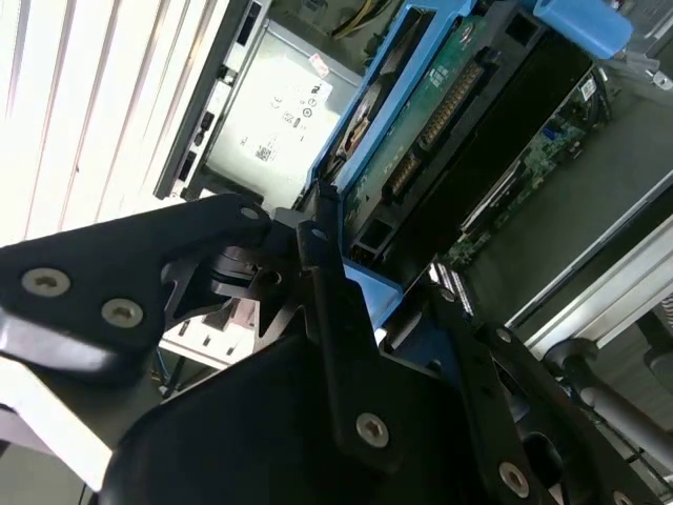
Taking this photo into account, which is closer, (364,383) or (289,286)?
(364,383)

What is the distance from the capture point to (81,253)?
0.242 ft

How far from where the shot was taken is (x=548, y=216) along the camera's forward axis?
439mm

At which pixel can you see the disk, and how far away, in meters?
[442,116], 0.111 meters

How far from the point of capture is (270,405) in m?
0.068

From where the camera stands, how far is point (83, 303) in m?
0.066

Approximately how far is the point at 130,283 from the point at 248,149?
26.0cm

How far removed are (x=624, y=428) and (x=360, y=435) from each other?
656 millimetres

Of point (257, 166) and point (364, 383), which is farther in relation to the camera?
point (257, 166)

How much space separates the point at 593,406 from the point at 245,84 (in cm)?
61.9

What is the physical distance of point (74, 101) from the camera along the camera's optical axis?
458mm

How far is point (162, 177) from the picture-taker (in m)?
0.317

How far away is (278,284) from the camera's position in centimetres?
11.2

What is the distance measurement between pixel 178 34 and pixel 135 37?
0.045 m

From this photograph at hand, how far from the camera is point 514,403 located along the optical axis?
10.3 centimetres

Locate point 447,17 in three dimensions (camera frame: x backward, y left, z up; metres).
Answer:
(-0.122, -0.033, 0.069)

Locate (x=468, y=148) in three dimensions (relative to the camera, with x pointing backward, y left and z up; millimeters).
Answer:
(-111, -36, 27)

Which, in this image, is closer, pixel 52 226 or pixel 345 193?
pixel 345 193
